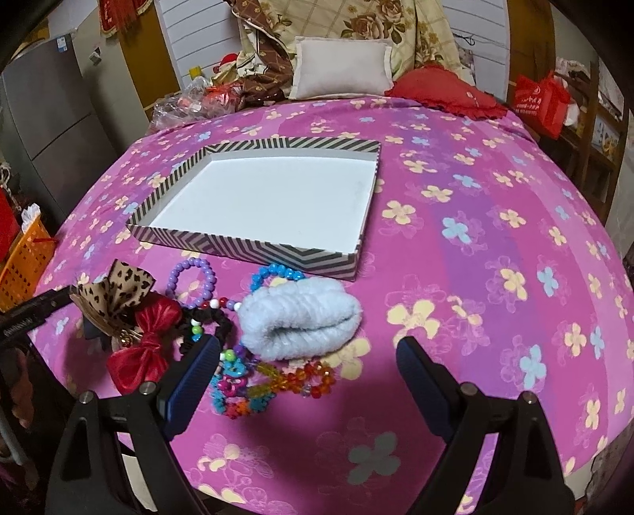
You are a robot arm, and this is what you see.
Is more or less of the red bow located at column 147, row 349 found on the photo's right half than on its left half?
=> Less.
If I tell someone standing where the camera is to look left of the red bow located at column 147, row 349 to find the fluffy pale-blue scrunchie located at column 301, row 313, is that correct advice?
=> No.
